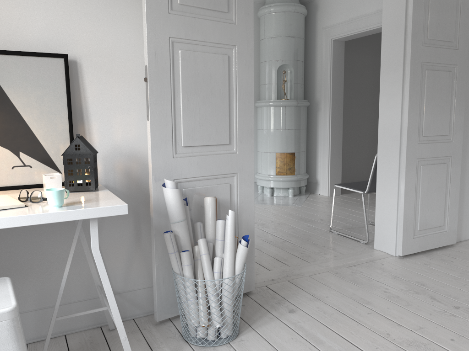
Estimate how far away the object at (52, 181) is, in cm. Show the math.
Edge pixels: (42, 181), (62, 181)
Physical size ~ 8.3 cm
Apparent size = 62 - 42 = 20 px
Focal length ~ 410 px
Depth = focal length * physical size / apparent size = 410 * 8.3 / 20 = 170.2 cm
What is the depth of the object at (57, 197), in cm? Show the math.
Edge pixels: (45, 192), (69, 192)
Physical size ~ 8.5 cm
Apparent size = 69 - 45 = 24 px
Depth = focal length * physical size / apparent size = 410 * 8.5 / 24 = 145.2 cm
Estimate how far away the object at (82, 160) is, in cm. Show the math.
Edge pixels: (79, 135), (81, 191)
Physical size ~ 24.5 cm
Apparent size = sqrt((81 - 79)**2 + (191 - 135)**2) = 56 px
Depth = focal length * physical size / apparent size = 410 * 24.5 / 56 = 179.4 cm
